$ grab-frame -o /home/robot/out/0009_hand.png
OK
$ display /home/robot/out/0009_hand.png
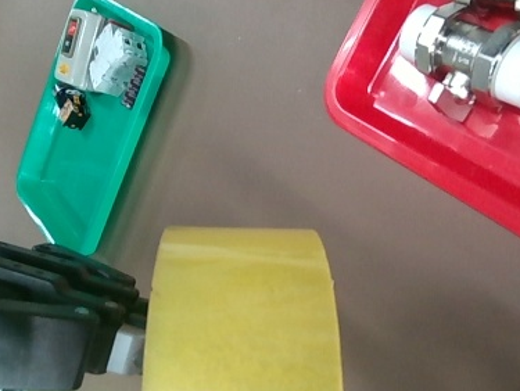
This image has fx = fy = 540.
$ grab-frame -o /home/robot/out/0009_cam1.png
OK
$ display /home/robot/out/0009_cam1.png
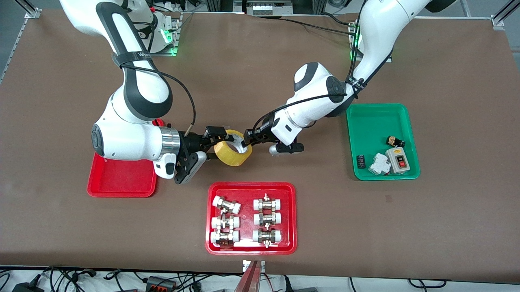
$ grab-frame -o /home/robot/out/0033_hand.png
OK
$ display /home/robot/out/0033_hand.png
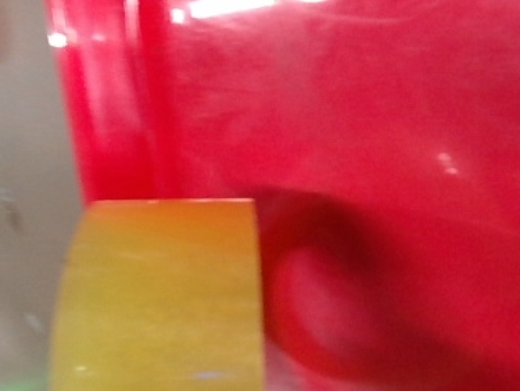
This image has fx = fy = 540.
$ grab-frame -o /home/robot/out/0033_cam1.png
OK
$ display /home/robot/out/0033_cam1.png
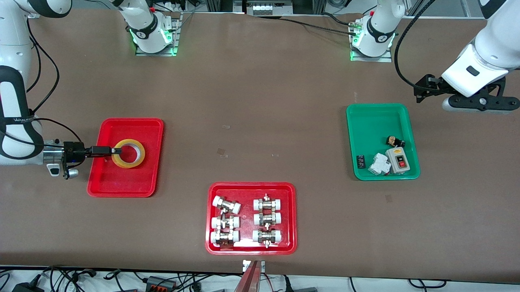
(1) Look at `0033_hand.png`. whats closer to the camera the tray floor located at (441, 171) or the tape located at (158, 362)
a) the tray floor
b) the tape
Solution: b) the tape
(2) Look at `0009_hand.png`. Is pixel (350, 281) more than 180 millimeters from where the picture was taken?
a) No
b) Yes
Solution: b) Yes
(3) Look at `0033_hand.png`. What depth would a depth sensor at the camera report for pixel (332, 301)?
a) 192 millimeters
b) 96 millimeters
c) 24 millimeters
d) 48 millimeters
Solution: a) 192 millimeters
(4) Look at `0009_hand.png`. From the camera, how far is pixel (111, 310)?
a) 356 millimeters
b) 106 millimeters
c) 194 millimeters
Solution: c) 194 millimeters
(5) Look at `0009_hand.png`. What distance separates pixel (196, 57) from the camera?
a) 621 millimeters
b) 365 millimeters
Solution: a) 621 millimeters
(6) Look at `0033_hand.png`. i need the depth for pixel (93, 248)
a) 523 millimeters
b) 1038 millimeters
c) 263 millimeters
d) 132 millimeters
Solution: d) 132 millimeters
